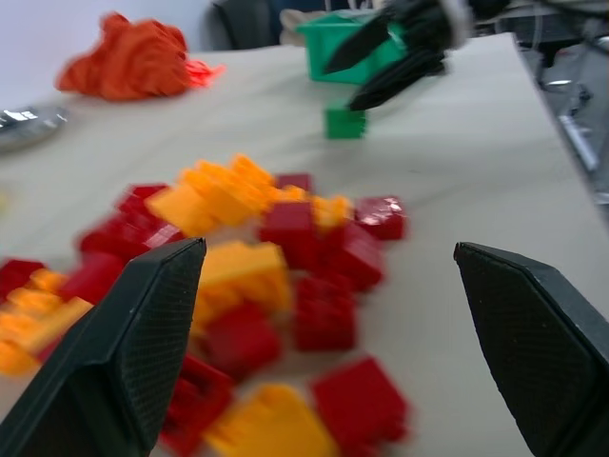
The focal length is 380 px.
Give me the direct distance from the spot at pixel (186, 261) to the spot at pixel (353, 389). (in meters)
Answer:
It's about 0.089 m.
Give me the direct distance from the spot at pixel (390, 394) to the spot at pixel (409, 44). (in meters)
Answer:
It's about 0.297 m.
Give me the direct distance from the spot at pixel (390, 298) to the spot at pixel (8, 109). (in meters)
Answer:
It's about 0.658 m.
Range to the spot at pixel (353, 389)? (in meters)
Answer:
Estimated at 0.142 m.
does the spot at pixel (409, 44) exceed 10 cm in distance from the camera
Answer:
Yes.
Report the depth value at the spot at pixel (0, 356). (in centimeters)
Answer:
Maybe 18.4 cm.
